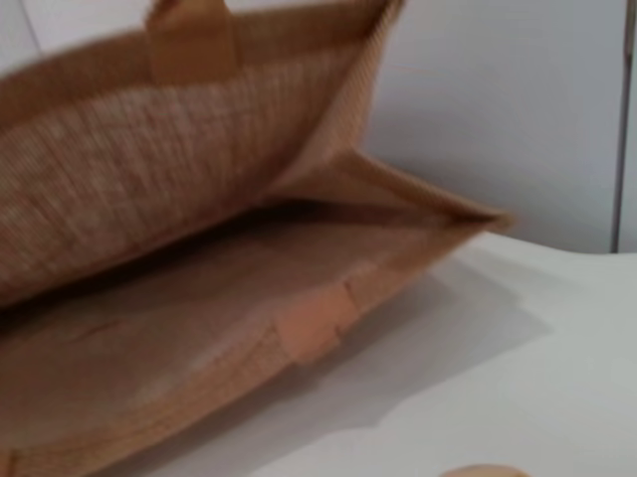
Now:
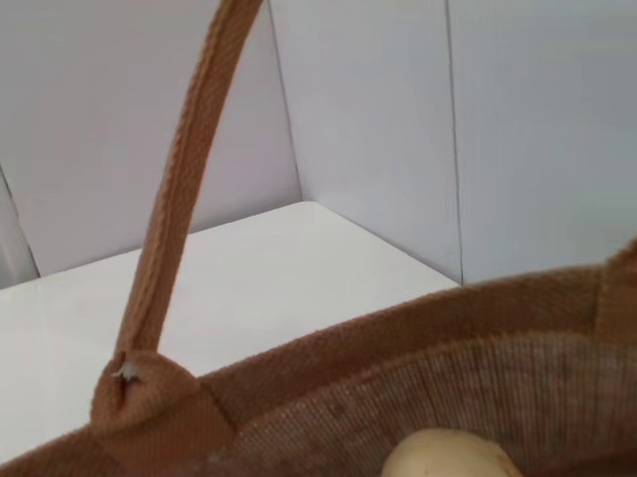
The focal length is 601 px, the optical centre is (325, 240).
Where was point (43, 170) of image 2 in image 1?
out of view
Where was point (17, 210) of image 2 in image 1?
out of view
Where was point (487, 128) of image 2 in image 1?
out of view
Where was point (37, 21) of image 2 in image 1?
out of view
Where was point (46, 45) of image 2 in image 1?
out of view
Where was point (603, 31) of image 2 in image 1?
out of view
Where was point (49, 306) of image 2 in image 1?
out of view
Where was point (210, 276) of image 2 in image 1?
out of view
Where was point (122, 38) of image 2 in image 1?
out of view
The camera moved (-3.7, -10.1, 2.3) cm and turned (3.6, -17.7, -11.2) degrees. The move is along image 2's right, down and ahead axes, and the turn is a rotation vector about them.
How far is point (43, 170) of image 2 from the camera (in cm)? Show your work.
In image 1: out of view, so can't triangulate
Depth by eye ≈ 79.7 cm
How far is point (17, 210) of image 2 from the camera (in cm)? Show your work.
In image 1: out of view, so can't triangulate
Depth by eye ≈ 79.8 cm
